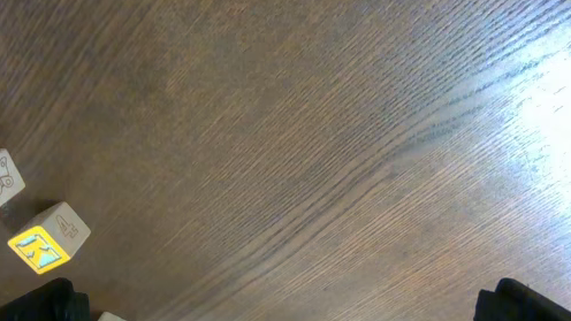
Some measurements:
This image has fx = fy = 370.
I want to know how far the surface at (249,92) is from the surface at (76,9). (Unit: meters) About 0.105 m, straight-line.
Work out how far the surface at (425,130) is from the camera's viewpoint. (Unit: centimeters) Roughly 22.9 cm from the viewpoint.
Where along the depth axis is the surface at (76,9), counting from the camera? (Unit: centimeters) I'd estimate 19.7 cm.
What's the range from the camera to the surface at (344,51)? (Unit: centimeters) The surface at (344,51) sits about 20.9 cm away.
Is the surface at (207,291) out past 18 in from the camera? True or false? False.
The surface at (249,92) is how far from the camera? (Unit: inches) Maybe 8.6 in.
